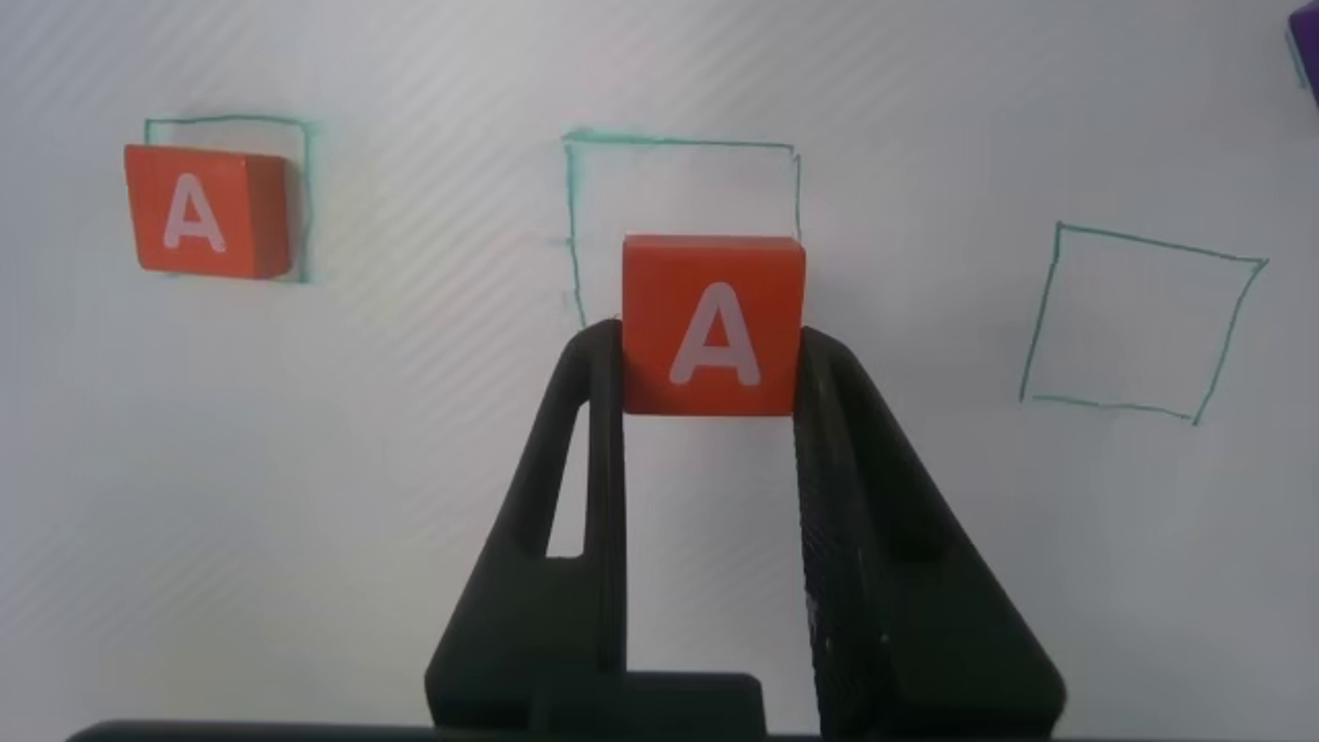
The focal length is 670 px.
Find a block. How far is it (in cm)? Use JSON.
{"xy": [712, 287], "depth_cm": 11.0}
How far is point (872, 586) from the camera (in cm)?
7.5
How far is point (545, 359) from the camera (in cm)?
18.0
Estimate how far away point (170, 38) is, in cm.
16.1
